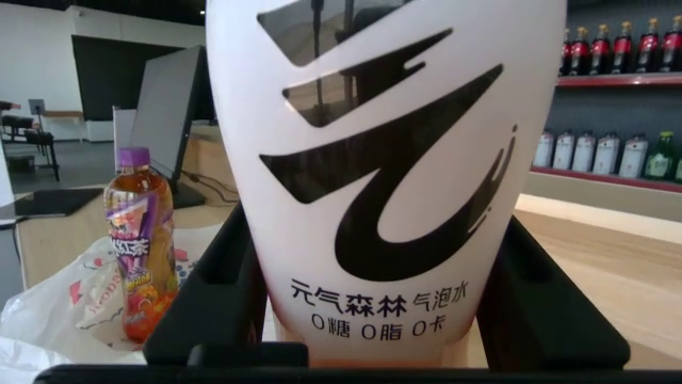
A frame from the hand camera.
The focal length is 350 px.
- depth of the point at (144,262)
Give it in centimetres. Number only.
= 34.3
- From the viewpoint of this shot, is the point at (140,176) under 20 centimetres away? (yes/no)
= No.
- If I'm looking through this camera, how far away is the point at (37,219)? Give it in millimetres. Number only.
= 672
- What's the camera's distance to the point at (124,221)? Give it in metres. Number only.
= 0.331
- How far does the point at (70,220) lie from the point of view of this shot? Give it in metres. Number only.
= 0.684
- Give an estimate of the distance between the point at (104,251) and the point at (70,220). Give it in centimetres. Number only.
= 41.4
